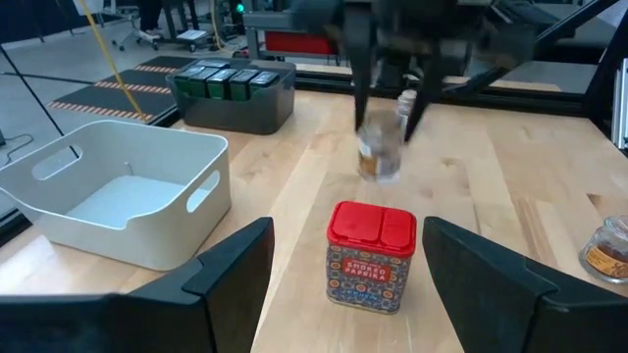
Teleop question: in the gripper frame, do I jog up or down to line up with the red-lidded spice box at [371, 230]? Down
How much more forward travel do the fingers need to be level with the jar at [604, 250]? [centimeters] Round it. 15 cm
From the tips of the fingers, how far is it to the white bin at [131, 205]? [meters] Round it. 0.36 m
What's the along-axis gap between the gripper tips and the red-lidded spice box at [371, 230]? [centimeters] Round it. 11 cm
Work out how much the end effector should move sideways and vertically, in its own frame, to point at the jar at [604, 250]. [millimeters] Right by 251 mm, down by 103 mm
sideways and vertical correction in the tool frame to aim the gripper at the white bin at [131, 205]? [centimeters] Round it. Left by 23 cm, down by 10 cm
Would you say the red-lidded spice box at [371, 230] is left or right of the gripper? Right
